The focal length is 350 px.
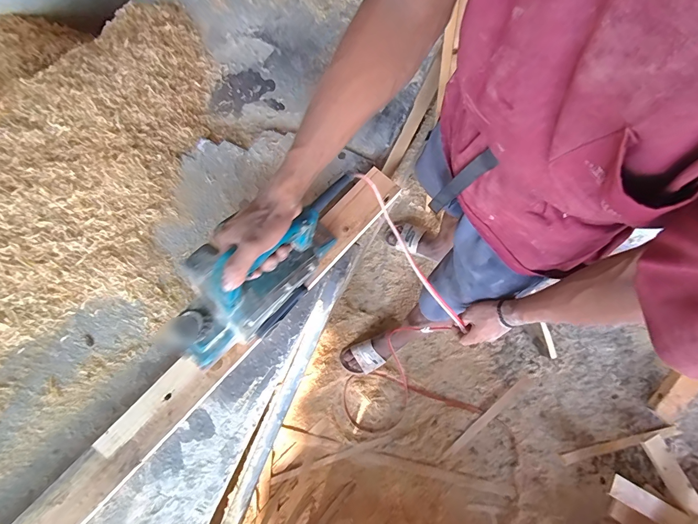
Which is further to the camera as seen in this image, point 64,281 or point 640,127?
point 64,281

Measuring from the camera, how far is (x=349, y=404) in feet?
3.919

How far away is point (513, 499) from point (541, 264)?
1.005 meters

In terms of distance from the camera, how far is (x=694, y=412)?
4.098ft

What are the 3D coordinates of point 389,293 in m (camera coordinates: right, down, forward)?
(0.149, 0.115, 1.294)

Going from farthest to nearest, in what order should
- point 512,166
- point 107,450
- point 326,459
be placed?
point 326,459 > point 107,450 > point 512,166

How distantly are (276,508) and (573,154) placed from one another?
119.7cm

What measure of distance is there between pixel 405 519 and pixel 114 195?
115.3cm

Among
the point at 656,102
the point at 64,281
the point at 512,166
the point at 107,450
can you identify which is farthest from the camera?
the point at 64,281

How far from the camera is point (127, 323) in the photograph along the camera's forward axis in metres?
0.536

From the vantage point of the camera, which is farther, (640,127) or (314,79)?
(314,79)

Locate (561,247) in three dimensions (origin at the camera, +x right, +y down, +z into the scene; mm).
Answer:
(272, -19, 451)

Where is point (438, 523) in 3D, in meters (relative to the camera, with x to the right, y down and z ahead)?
(0.277, 0.809, 1.091)

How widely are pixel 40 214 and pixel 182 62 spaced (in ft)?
1.168

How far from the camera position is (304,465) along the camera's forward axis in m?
1.122

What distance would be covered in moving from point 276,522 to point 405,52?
1229mm

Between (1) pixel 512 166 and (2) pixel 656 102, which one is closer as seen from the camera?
(2) pixel 656 102

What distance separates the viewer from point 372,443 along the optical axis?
1.164 meters

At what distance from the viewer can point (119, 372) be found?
1.688 ft

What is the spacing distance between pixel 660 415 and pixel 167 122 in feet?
5.520

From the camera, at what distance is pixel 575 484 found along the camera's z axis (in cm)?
116.0

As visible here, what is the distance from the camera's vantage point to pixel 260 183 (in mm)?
616

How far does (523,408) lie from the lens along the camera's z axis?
122.1 cm
